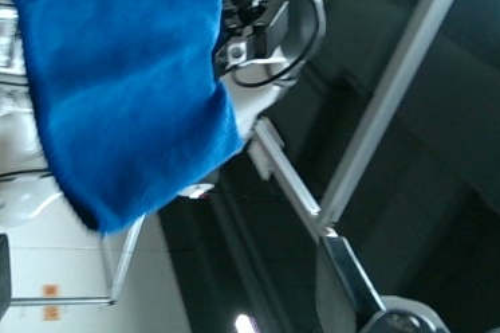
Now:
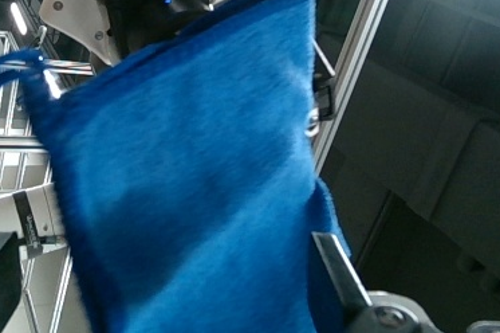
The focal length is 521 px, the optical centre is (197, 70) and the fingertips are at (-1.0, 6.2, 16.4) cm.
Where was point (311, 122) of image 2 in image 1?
[228, 51]
